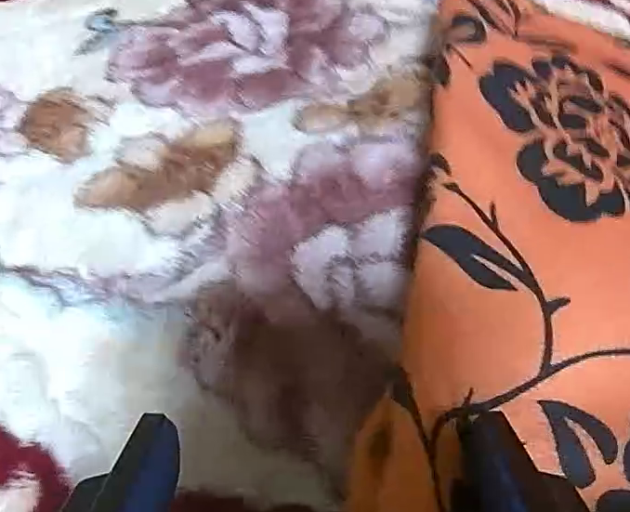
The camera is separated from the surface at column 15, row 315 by 177 millimetres.
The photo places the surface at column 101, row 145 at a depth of 230 millimetres.
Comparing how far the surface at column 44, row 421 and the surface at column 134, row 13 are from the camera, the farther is the surface at column 134, row 13.
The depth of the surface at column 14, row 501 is 141 millimetres.
